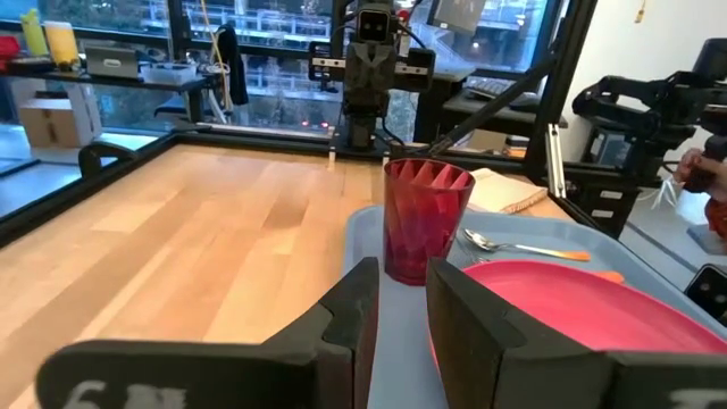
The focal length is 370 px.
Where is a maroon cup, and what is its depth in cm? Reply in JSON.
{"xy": [412, 242], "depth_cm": 36.2}
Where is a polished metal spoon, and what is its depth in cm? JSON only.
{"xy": [475, 238], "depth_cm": 47.3}
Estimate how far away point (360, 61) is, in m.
0.546
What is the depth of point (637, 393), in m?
0.036
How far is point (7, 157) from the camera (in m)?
2.637
